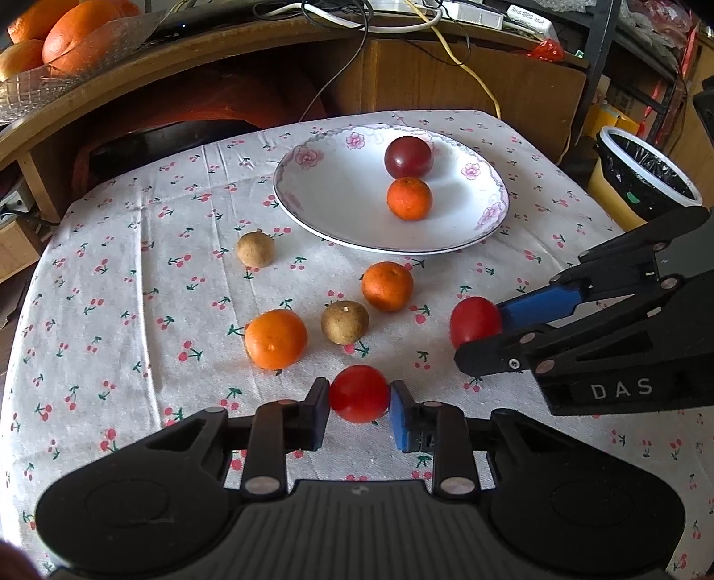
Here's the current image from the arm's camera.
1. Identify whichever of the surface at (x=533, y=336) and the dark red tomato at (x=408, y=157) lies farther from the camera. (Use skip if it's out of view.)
the dark red tomato at (x=408, y=157)
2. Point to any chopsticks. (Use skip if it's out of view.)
skip
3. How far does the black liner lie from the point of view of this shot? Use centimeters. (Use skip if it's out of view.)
about 41.5 centimeters
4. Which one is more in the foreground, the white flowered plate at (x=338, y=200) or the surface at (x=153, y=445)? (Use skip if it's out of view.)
the surface at (x=153, y=445)
